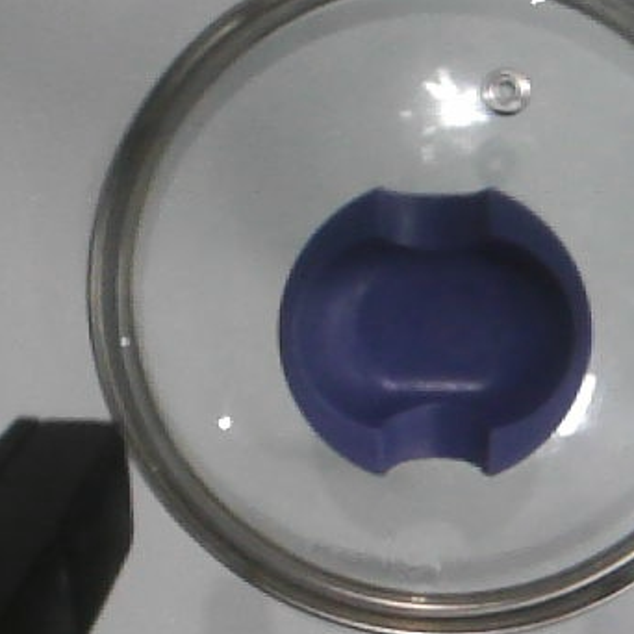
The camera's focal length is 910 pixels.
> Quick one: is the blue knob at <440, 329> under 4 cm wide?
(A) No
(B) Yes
A
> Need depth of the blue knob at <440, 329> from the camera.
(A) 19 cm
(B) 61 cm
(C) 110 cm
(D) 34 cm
A
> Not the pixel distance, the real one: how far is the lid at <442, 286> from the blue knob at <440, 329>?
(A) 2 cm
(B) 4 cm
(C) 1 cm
C
